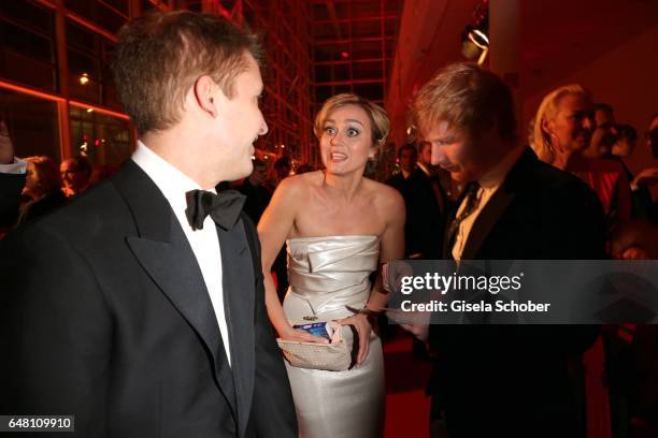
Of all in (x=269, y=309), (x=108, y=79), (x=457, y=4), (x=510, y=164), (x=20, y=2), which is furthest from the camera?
(x=457, y=4)

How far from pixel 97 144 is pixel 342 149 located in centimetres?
593

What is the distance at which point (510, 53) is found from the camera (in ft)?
11.5

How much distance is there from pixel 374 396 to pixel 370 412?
8cm

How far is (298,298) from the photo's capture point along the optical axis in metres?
2.12

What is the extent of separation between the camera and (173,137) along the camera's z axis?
0.90 m

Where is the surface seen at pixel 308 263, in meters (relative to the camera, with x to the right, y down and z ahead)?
(-0.10, 0.21, 2.10)

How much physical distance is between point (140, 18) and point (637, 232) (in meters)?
1.98

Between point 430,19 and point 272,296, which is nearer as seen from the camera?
point 272,296

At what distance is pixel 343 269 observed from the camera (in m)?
2.07

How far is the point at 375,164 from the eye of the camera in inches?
105

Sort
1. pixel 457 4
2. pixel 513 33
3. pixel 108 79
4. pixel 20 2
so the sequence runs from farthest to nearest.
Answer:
1. pixel 457 4
2. pixel 20 2
3. pixel 513 33
4. pixel 108 79

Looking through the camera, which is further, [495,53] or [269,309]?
[495,53]

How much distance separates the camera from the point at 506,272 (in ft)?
3.92

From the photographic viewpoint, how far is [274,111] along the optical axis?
585 inches

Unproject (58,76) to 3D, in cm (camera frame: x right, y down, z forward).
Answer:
(-349, -184, 568)

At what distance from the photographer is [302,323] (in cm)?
204

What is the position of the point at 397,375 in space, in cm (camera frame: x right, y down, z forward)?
(57, 130, 366)

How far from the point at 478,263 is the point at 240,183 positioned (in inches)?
146

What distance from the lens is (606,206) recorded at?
2.53 metres

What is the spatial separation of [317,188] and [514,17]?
8.32 feet

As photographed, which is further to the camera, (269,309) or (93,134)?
(93,134)

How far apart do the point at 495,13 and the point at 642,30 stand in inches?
206
